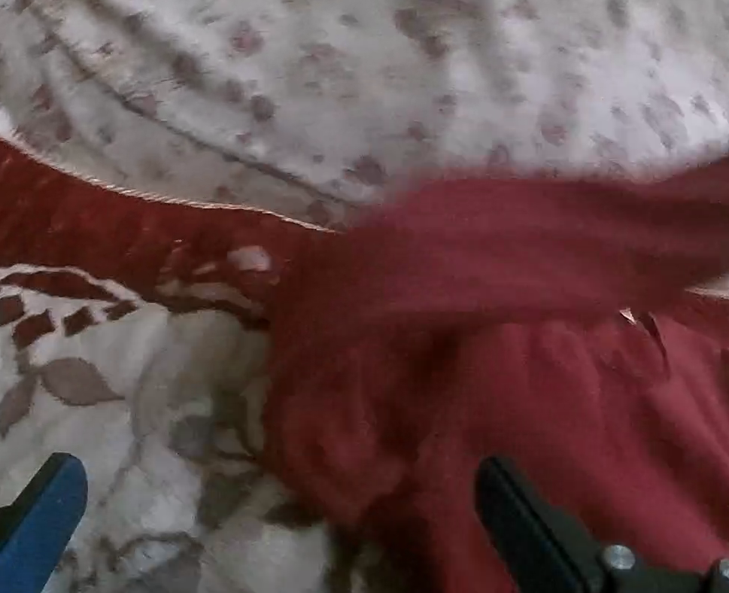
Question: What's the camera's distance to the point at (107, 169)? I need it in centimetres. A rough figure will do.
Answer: 33

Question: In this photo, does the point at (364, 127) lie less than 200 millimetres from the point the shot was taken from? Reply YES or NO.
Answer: NO

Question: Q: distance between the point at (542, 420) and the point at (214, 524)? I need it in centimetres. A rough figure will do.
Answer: 16

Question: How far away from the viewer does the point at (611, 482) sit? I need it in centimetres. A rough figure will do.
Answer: 19

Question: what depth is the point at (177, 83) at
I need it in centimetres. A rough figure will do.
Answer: 31

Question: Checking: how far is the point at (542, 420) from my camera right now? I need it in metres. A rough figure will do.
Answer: 0.21

